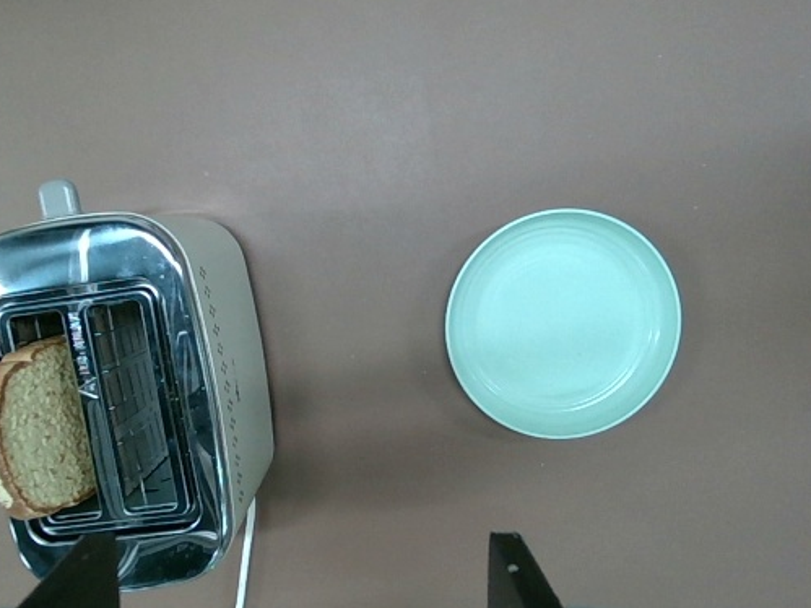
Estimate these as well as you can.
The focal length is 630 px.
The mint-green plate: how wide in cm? 19.9 centimetres
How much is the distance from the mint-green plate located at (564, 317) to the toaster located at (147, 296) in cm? 35.6 centimetres
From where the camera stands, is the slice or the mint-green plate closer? the slice
